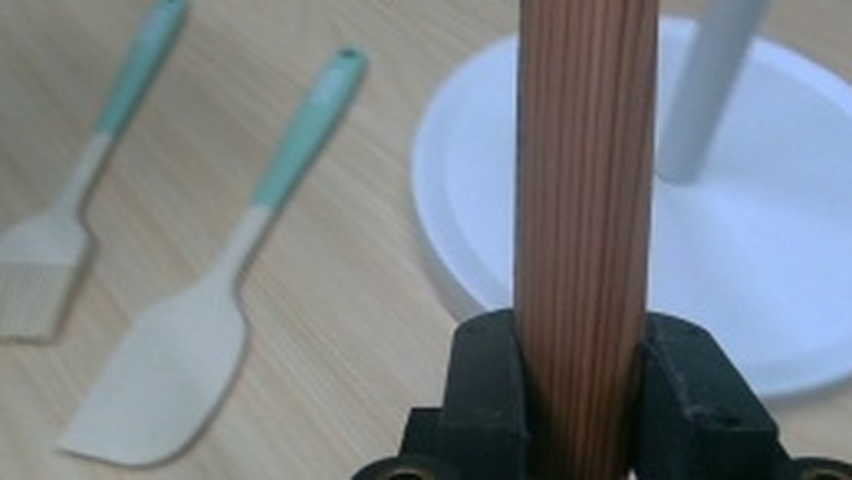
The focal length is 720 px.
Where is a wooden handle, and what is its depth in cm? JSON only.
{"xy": [587, 47], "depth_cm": 8.2}
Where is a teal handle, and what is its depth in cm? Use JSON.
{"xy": [337, 87], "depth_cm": 30.7}
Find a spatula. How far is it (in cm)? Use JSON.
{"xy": [152, 399], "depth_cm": 22.6}
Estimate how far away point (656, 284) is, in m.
0.252
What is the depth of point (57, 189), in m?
0.275
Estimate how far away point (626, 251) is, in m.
0.088
